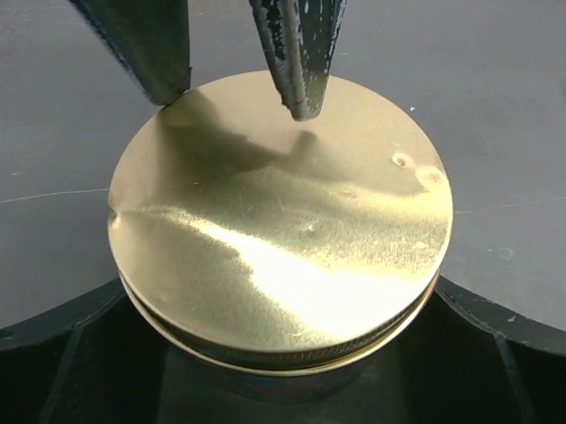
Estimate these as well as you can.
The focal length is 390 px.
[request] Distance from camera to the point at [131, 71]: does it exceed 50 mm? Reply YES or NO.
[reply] YES
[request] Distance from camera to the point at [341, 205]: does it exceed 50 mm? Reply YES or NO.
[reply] YES
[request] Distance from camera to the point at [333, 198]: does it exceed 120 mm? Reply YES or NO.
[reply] NO
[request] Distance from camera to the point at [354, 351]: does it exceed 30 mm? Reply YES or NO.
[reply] YES
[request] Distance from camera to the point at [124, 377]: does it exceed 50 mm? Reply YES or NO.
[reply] YES
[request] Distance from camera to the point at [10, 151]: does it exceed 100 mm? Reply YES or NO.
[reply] YES
